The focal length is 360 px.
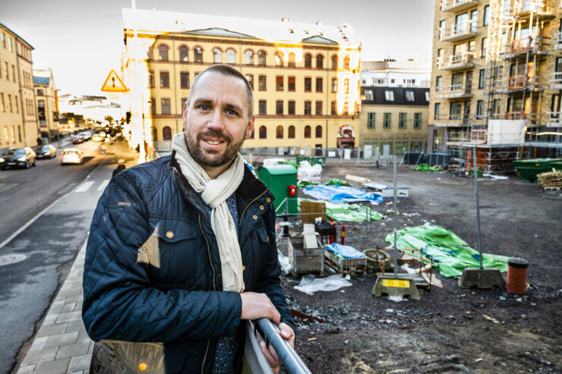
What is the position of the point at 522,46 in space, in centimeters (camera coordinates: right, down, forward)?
(2113, -1227, 3108)

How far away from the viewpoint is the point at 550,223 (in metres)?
14.5

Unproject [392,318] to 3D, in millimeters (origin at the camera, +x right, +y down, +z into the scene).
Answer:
(2271, 2682, 7262)

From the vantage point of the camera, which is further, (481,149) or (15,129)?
(15,129)

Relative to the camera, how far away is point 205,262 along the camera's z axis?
6.30ft

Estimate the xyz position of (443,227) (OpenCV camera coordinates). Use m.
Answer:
(6.43, 1.60, 14.12)

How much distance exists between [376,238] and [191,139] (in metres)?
11.5

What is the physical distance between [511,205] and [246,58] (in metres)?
37.9

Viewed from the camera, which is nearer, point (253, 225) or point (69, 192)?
point (253, 225)

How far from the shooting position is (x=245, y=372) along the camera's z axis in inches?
79.7

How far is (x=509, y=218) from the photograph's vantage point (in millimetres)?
15383

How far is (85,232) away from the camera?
39.3 ft

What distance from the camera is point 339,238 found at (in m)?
12.7

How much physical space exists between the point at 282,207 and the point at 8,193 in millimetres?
14619

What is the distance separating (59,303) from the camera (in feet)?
22.7

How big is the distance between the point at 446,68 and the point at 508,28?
682 cm

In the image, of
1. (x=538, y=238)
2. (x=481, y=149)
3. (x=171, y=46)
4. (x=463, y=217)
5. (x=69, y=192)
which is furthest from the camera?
(x=171, y=46)

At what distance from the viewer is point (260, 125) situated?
48.3 m

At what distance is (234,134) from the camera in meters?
2.19

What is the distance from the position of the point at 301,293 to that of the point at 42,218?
36.6 ft

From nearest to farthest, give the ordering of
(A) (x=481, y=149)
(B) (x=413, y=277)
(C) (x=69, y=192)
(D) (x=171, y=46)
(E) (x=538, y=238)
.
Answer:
(B) (x=413, y=277) < (E) (x=538, y=238) < (C) (x=69, y=192) < (A) (x=481, y=149) < (D) (x=171, y=46)

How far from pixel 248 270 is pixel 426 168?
35.3 meters

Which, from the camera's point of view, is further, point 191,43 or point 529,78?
point 191,43
